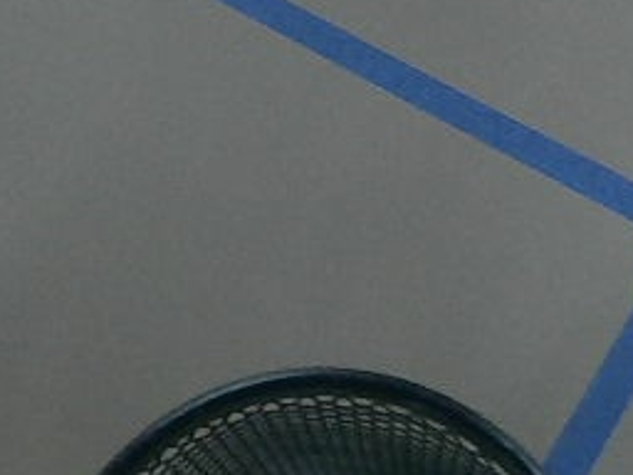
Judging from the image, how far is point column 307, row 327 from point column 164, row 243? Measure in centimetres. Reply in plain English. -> Looks like 4.5 cm.
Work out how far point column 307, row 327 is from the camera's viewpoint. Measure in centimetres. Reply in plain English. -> The depth is 29.0 cm.
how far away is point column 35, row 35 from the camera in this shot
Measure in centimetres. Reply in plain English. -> Approximately 32.9 cm.
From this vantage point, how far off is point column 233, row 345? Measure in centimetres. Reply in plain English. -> The depth is 29.1 cm.
